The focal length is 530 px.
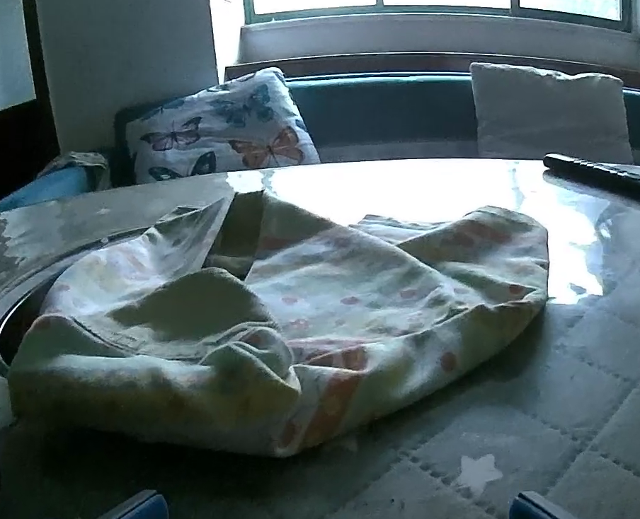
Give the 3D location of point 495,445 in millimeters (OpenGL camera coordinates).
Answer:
(69, -71, -187)

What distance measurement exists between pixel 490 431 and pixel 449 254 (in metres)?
0.17

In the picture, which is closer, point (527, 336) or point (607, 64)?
point (527, 336)

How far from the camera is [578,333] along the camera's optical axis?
261 mm

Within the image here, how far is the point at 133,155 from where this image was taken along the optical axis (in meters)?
1.78

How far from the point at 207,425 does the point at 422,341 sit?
10.6cm

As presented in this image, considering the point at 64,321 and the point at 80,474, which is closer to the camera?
the point at 80,474

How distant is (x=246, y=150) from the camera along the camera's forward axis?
1.73 m

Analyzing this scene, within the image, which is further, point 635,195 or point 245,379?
point 635,195

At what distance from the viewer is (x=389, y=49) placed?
252.2 cm

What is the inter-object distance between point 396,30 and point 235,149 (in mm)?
1288

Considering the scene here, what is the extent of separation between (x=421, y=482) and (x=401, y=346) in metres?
0.07

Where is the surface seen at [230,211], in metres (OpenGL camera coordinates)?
(-0.068, 0.038, -0.400)

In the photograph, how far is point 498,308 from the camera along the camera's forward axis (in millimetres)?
243

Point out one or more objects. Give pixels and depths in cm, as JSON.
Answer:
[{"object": "remote", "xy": [607, 178], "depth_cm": 54.0}]

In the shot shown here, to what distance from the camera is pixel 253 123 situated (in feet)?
5.80

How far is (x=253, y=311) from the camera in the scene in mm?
244

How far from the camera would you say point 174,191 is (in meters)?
0.63
